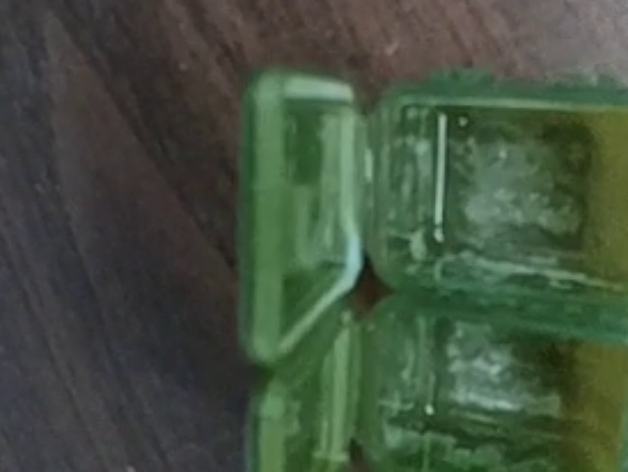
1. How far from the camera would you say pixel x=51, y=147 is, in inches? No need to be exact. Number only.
6
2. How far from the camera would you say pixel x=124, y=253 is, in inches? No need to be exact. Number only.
6
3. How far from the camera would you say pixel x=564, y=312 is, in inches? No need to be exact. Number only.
4
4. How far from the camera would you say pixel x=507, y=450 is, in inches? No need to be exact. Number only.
4
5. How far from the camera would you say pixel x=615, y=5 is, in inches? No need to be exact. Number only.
4
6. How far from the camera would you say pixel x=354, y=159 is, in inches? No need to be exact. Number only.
4
